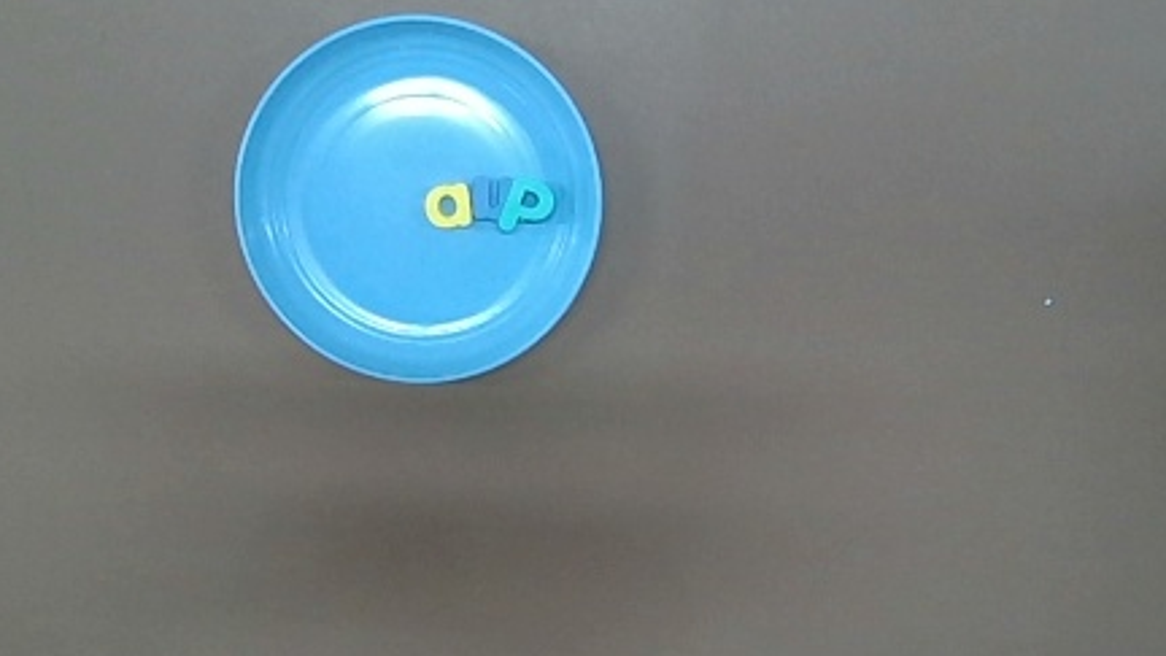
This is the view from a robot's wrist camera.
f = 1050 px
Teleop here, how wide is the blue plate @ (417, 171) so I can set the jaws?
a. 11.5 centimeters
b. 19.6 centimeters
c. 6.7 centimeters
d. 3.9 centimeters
b
